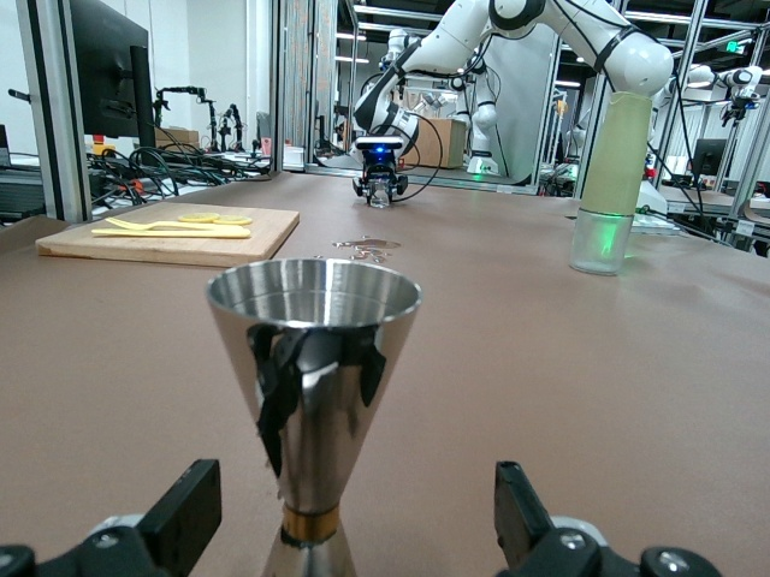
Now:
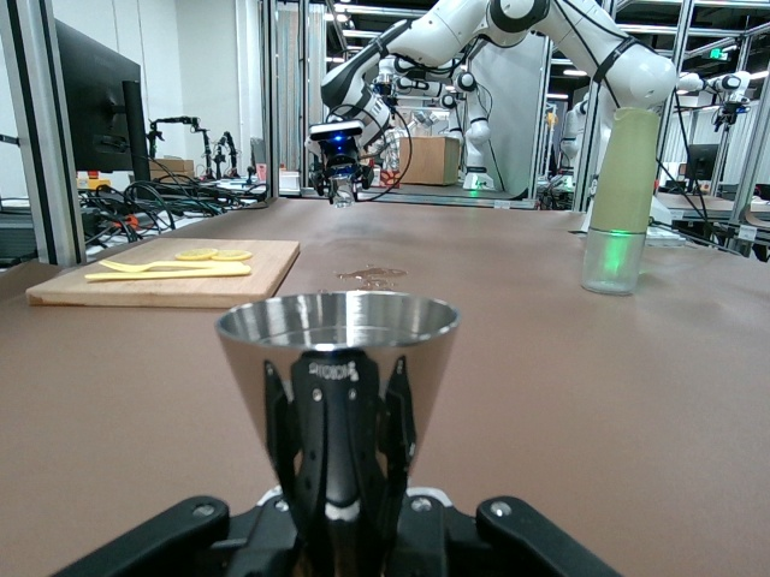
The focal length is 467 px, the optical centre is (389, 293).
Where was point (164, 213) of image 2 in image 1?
[168, 180]
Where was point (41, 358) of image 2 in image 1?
[51, 300]
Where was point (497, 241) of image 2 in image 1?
[493, 221]
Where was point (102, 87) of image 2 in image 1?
[110, 50]
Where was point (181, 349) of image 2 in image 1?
[181, 299]
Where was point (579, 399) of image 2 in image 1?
[548, 359]
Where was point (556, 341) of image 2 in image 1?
[536, 311]
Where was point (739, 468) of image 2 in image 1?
[682, 419]
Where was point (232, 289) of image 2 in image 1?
[232, 249]
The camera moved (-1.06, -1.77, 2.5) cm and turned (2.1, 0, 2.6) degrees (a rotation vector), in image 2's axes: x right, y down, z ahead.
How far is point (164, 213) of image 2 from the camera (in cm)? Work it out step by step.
Match in image 1: (168, 180)
Lens distortion: small
Without the rotation = (168, 180) rotated by (-2.1, 0, -2.6) degrees = (165, 208)
Parallax in y = 208 - 213 = -5 px, too small to triangulate
Depth ~ 126.3 cm
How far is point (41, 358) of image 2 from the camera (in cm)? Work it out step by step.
Match in image 1: (51, 300)
Lens distortion: small
Without the rotation = (51, 300) rotated by (-2.1, 0, -2.6) degrees = (51, 332)
Parallax in y = 332 - 358 = -26 px
Pixels from centre = 332 - 293 = 39 px
Depth = (focal length * move down - pixels from centre * move ahead) / parallax = (467 * (-1.77) - 39 * 2.5) / (-26) = (-826.59 - 97.5) / (-26) = -924.09 / (-26) = 35.5 cm
